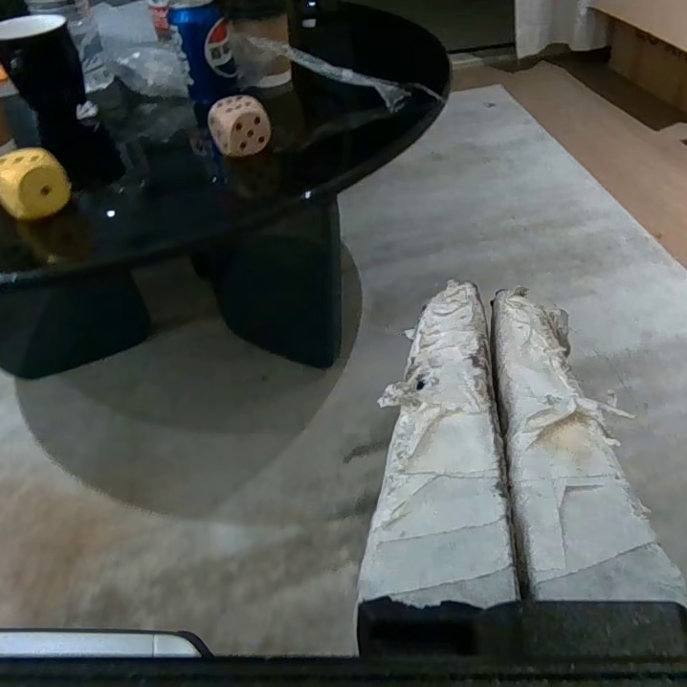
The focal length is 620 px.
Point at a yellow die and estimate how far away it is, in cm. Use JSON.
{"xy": [29, 181], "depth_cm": 57.2}
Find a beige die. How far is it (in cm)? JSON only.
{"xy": [241, 128], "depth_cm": 65.6}
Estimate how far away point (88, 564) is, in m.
0.799
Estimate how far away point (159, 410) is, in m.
0.988
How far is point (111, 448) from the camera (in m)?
0.936
